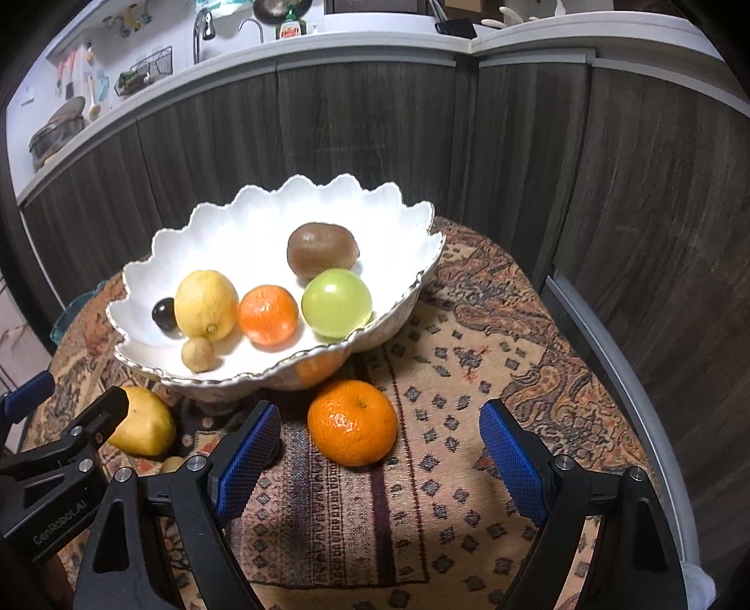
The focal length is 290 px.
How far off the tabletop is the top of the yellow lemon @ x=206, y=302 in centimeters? 6.0 centimeters
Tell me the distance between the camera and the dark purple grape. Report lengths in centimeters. 18.6 centimeters
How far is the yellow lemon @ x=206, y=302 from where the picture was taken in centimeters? 17.6 centimeters
